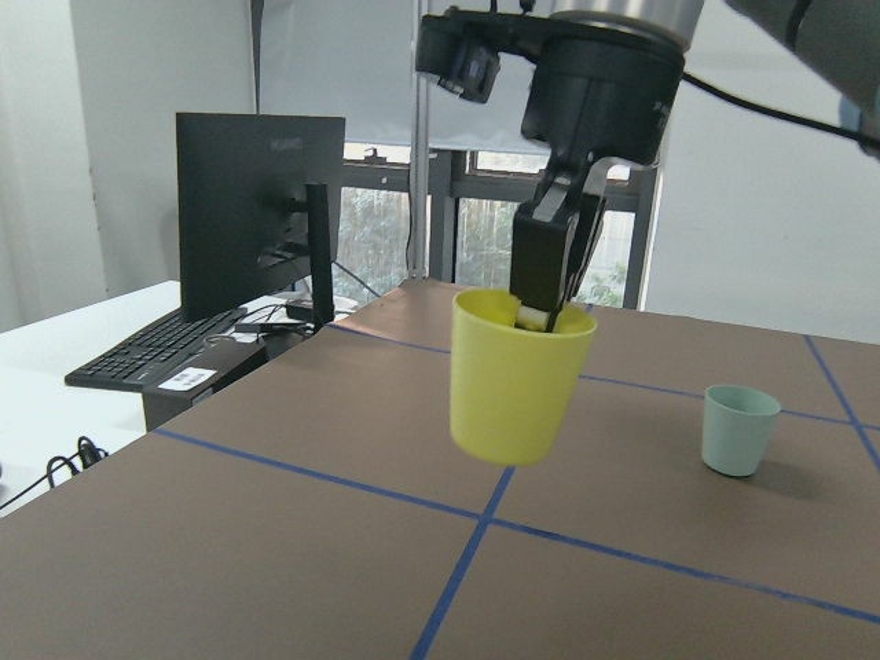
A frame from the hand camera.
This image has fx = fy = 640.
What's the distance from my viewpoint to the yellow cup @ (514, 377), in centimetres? The depth is 35.1 centimetres.
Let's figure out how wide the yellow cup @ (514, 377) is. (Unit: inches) 2.8 inches
